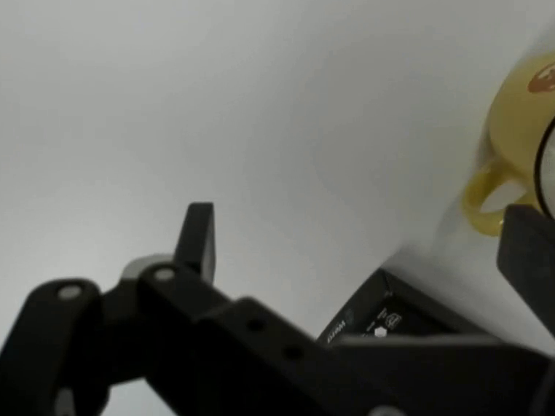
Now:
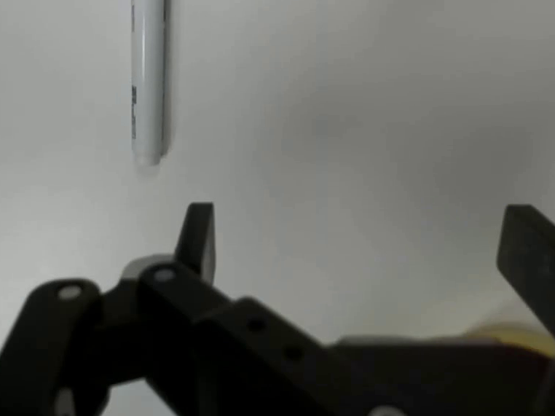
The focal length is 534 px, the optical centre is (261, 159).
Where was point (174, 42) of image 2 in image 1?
out of view
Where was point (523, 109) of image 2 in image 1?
out of view
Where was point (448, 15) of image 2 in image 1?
out of view
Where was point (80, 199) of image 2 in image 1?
[160, 20]
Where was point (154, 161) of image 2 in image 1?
out of view
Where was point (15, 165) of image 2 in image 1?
[101, 1]
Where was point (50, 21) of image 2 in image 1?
out of view
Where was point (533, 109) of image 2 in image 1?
out of view
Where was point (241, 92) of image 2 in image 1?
out of view
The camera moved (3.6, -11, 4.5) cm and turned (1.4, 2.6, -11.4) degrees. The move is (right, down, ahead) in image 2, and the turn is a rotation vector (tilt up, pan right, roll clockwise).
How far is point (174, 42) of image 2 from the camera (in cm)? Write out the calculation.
Same point in image 1: out of view, so can't triangulate
Estimated depth ≈ 25.5 cm
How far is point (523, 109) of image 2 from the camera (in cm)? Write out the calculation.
Same point in image 1: out of view, so can't triangulate
Estimated depth ≈ 25.4 cm
